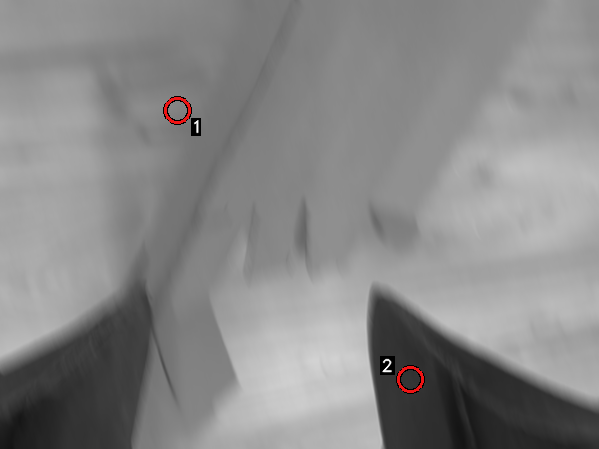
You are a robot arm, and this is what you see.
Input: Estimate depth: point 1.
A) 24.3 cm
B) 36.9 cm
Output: B)
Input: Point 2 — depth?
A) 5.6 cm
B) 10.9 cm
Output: B)
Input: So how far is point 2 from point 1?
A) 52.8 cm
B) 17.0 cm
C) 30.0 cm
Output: C)
